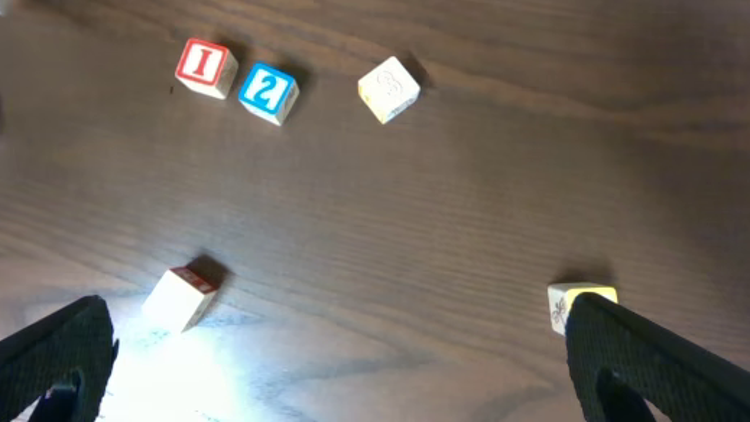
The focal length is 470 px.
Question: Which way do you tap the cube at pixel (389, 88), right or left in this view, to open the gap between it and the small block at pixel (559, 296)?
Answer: left

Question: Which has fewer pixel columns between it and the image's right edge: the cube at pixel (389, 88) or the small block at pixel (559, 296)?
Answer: the small block

